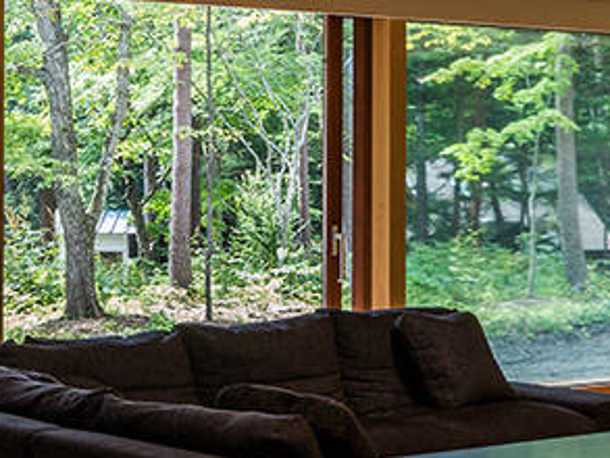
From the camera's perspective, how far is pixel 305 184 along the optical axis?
9167mm

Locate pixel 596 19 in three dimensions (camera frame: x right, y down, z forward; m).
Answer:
(1.49, -1.09, 9.90)

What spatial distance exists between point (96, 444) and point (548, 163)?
250 inches

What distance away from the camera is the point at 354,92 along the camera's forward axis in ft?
30.3

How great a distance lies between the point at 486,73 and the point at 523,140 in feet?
1.56

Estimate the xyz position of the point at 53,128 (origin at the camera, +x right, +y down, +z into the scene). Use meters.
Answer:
(-1.26, -0.51, 8.86)

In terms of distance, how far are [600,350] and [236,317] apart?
2.45 metres

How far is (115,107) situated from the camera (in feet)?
29.2

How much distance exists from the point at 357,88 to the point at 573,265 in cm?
184

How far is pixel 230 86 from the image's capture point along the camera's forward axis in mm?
9026

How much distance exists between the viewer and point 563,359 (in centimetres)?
1025

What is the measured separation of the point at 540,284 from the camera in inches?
398

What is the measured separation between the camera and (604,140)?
10.4m

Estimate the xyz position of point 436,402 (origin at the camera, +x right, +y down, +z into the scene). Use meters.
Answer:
(0.50, 0.69, 7.17)

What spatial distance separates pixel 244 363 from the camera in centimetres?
676

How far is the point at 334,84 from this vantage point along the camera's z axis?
919 centimetres
